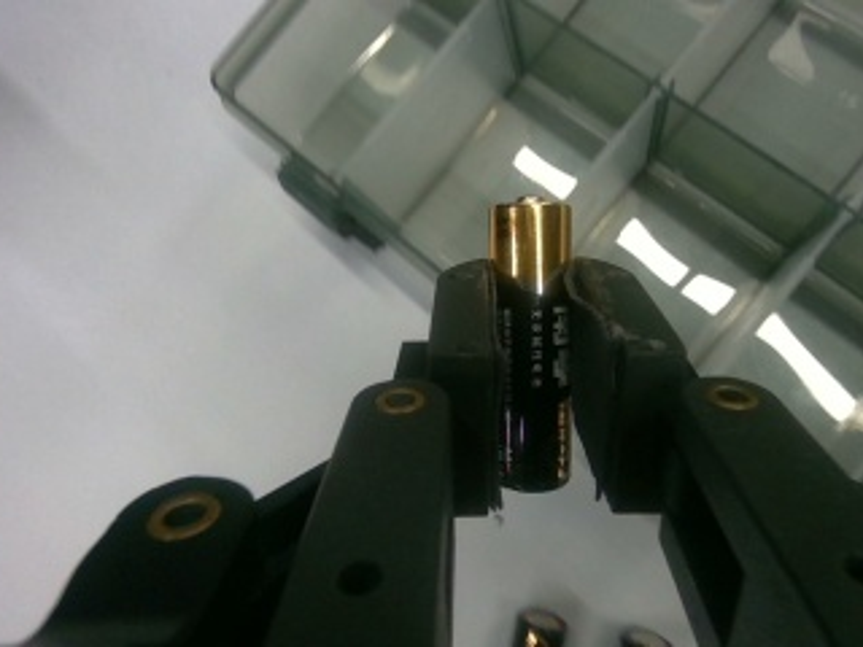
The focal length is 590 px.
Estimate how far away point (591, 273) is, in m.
0.091
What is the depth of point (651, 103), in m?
0.128
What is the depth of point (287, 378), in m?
0.178
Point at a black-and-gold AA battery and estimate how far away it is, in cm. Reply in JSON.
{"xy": [529, 230], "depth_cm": 8.6}
